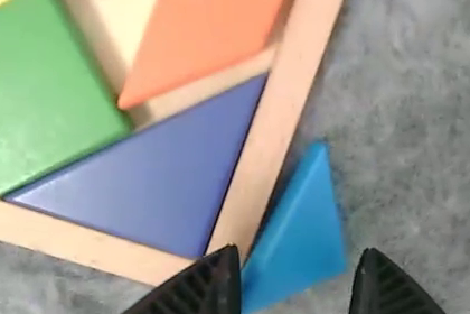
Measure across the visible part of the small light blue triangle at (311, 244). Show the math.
True span ≈ 2.2 cm
Endpoints: (268, 221), (345, 262)
Span in pixels = √((345 − 268)² + (262 − 221)²) = 87 px
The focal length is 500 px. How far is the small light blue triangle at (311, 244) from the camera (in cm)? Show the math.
Depth = focal length × true span / span in pixels = 500 × 2.2 / 87 = 12.6 cm
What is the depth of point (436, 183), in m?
0.13
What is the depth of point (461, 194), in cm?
13.2
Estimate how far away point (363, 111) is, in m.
0.13
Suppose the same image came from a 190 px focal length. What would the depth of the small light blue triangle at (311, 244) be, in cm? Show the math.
Depth = focal length × true span / span in pixels = 190 × 2.2 / 87 = 4.8 cm
